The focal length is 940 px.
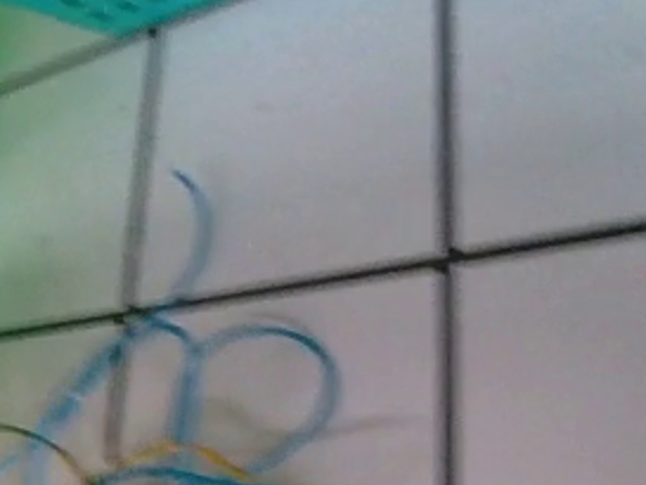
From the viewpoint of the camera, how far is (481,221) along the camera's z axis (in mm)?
221

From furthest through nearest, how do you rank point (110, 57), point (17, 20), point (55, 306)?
1. point (17, 20)
2. point (110, 57)
3. point (55, 306)

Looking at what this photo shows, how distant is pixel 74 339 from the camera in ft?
0.908

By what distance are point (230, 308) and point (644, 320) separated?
10.4cm

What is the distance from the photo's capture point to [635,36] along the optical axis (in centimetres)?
21.8

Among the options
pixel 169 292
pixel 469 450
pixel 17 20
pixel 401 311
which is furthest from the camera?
pixel 17 20

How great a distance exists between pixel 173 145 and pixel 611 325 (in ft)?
0.469

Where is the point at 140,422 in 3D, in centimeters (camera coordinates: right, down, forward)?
(-5.0, 5.0, 25.2)

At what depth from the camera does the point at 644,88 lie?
21.2cm

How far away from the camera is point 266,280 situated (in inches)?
9.73

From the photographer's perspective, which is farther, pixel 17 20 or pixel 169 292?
pixel 17 20

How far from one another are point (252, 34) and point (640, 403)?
0.513 feet

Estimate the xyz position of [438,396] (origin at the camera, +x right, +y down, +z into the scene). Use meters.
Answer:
(0.025, 0.034, 0.211)

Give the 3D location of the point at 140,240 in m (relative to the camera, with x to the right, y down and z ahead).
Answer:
(-0.055, -0.001, 0.277)

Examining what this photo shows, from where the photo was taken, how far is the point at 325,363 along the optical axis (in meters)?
0.228

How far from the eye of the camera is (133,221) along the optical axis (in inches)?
11.06

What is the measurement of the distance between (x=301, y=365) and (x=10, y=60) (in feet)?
0.623

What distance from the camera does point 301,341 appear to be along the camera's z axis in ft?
0.769

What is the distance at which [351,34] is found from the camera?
0.262m

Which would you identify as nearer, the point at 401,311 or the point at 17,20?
the point at 401,311

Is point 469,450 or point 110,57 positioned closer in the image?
point 469,450

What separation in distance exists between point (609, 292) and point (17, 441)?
176mm

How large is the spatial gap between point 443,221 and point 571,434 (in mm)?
59
